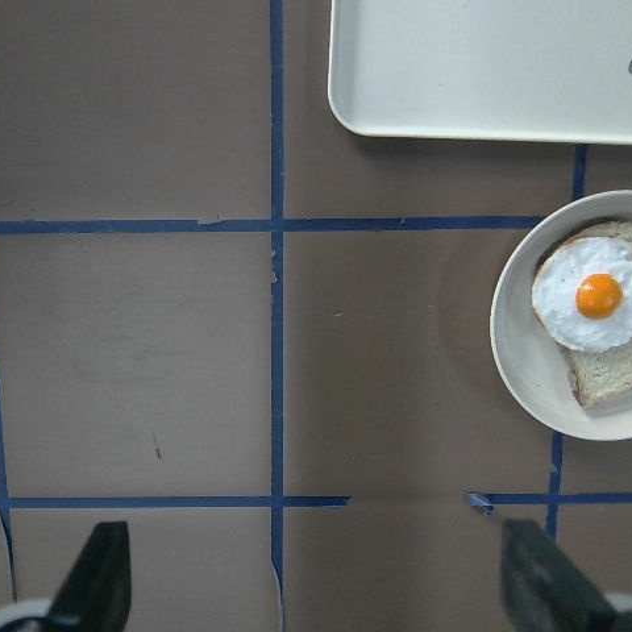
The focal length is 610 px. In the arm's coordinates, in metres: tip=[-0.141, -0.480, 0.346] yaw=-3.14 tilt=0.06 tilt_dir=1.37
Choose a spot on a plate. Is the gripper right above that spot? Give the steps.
Plate: at (532, 368)
Where the gripper would land: (283, 319)
Offset right in the image ~ 0.206 m
Offset up in the image ~ -0.041 m
Image right, in the arm's axes = (cos(yaw), sin(yaw)) = (cos(-3.14), sin(-3.14)) = (-1.000, -0.002)
Image up, in the arm's axes = (-sin(yaw), cos(yaw)) = (0.002, -1.000)
Move = offset right * image right + offset up * image up = 0.206 * (-1.000, -0.002) + (-0.041) * (0.002, -1.000) = (-0.206, 0.041) m
New position = tip + move = (-0.141, -0.480) + (-0.206, 0.041) = (-0.347, -0.439) m
Distance to move = sqrt((-0.206)**2 + 0.041**2) = 0.210 m
Lined up (within 0.02 m)? 0.210 >= 0.02, so no
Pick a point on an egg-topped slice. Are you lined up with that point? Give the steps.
Egg-topped slice: at (591, 290)
Where the gripper would land: (283, 319)
Offset right in the image ~ 0.237 m
Offset up in the image ~ 0.026 m
Image right, in the arm's axes = (cos(yaw), sin(yaw)) = (cos(-3.14), sin(-3.14)) = (-1.000, -0.002)
Image up, in the arm's axes = (-sin(yaw), cos(yaw)) = (0.002, -1.000)
Move = offset right * image right + offset up * image up = 0.237 * (-1.000, -0.002) + 0.026 * (0.002, -1.000) = (-0.237, -0.026) m
New position = tip + move = (-0.141, -0.480) + (-0.237, -0.026) = (-0.378, -0.506) m
Distance to move = sqrt((-0.237)**2 + (-0.026)**2) = 0.238 m
Lined up (within 0.02 m)? 0.238 >= 0.02, so no
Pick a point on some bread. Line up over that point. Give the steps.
Bread: at (599, 375)
Where the gripper would land: (283, 319)
Offset right in the image ~ 0.257 m
Offset up in the image ~ -0.046 m
Image right, in the arm's axes = (cos(yaw), sin(yaw)) = (cos(-3.14), sin(-3.14)) = (-1.000, -0.002)
Image up, in the arm's axes = (-sin(yaw), cos(yaw)) = (0.002, -1.000)
Move = offset right * image right + offset up * image up = 0.257 * (-1.000, -0.002) + (-0.046) * (0.002, -1.000) = (-0.257, 0.045) m
New position = tip + move = (-0.141, -0.480) + (-0.257, 0.045) = (-0.398, -0.435) m
Distance to move = sqrt((-0.257)**2 + 0.045**2) = 0.261 m
Already lined up (within 0.02 m)? 0.261 >= 0.02, so no
